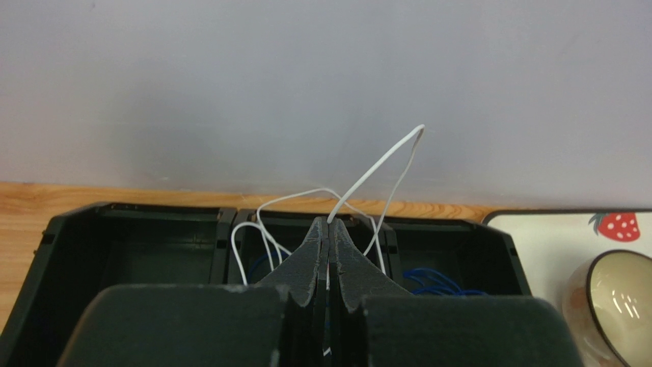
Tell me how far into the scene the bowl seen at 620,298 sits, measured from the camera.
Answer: 0.335 meters.
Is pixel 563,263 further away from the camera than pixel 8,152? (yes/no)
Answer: Yes.
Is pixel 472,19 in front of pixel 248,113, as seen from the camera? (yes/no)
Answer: Yes.
